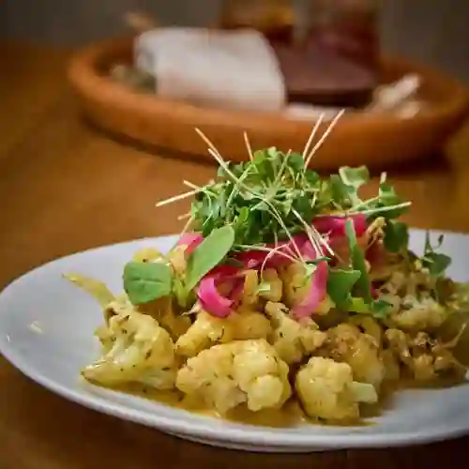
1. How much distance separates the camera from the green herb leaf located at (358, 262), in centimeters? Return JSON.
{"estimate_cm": 74.8}
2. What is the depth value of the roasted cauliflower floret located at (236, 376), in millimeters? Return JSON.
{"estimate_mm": 702}
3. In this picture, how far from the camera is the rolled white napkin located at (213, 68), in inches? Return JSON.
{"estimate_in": 45.9}
